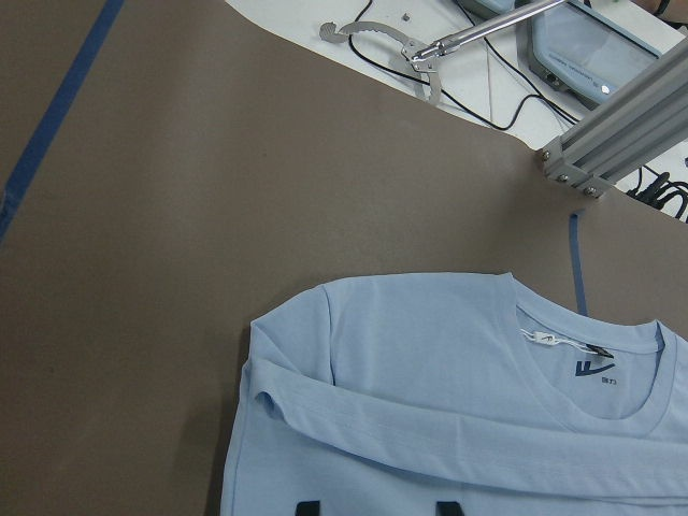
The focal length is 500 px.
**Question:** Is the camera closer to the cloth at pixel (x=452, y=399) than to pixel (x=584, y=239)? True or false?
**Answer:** True

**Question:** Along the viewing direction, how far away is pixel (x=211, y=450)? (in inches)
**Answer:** It's 9.7 in away.

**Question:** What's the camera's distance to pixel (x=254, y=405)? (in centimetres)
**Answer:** That's 26.3 cm.

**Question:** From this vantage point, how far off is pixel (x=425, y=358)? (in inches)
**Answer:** Close to 12.6 in.

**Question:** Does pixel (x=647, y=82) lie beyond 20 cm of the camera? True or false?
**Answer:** True

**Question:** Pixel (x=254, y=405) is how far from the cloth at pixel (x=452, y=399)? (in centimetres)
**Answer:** I'd say 12.8 cm.

